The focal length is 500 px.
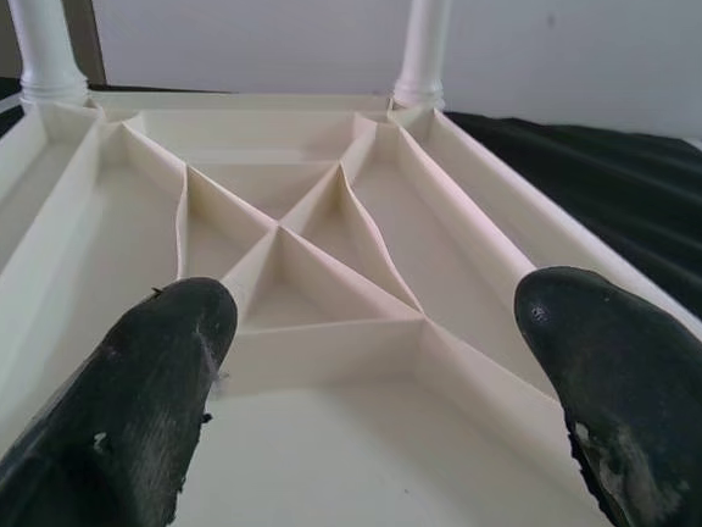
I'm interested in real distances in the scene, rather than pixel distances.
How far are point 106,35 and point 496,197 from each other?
0.509 m

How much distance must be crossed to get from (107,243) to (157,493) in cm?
25.4

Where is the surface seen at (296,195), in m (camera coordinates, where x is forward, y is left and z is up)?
(0.332, 0.037, 0.046)

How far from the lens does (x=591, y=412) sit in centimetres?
7.9

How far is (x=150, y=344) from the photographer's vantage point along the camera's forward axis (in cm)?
6.9

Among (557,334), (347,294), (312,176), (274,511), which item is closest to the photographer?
(557,334)

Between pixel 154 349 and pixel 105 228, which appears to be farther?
pixel 105 228

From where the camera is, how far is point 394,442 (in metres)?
0.197

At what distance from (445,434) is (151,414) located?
158 mm

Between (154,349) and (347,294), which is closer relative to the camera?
(154,349)

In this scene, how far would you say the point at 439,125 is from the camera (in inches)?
17.92

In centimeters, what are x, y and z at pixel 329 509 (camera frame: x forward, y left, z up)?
(17.2, 0.7, -8.4)

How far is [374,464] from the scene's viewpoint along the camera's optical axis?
0.188 meters

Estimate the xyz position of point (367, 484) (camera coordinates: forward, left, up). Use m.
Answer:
(0.181, -0.006, -0.079)

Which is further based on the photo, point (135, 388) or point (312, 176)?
point (312, 176)

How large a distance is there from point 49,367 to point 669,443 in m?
0.225

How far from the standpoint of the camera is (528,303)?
0.309 feet

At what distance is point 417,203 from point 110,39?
464 mm

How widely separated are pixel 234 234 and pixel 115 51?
1.462 feet

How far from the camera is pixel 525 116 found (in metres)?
0.585

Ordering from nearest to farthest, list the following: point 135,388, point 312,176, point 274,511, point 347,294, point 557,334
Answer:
1. point 135,388
2. point 557,334
3. point 274,511
4. point 347,294
5. point 312,176

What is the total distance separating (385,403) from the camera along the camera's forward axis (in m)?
0.212

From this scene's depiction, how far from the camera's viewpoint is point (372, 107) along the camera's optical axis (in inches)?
18.85
